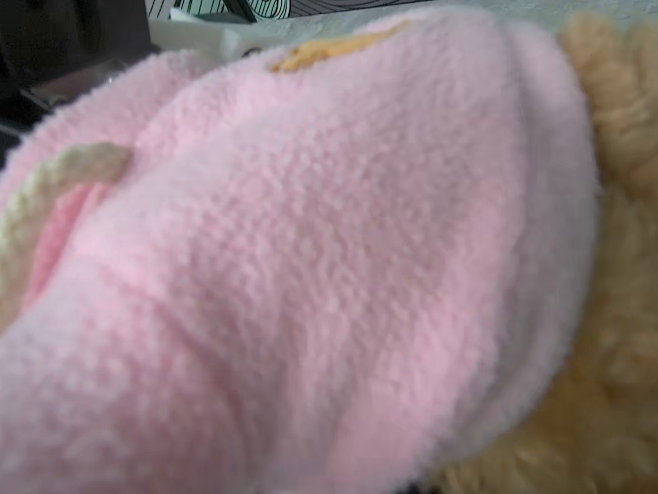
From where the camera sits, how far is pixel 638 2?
315 millimetres

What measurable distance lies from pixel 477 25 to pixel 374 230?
42mm

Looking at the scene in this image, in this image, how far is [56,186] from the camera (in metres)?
0.064

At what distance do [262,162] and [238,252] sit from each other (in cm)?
1.3

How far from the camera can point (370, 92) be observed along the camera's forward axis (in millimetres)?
62

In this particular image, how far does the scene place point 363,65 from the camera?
6.5 cm

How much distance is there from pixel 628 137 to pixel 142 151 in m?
0.091

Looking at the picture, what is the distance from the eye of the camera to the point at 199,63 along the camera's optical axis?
0.083 meters

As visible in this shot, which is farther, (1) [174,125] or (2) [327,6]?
(2) [327,6]

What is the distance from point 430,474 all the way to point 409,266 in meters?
0.038

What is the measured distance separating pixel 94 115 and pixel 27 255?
2.8cm

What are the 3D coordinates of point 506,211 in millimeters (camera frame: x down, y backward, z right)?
(-5, -60, 27)

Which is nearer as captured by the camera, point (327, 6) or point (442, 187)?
point (442, 187)

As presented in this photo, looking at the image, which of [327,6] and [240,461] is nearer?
[240,461]

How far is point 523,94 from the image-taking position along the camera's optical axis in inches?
2.53

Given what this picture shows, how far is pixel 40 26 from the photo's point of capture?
0.345 ft

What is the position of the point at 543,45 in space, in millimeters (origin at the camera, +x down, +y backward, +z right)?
(-35, -70, 40)

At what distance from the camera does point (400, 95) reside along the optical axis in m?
0.062

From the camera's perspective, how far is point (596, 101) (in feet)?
0.240

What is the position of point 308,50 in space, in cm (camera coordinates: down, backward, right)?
(-3.6, -7.3, -0.4)

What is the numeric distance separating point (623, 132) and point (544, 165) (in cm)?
2.3
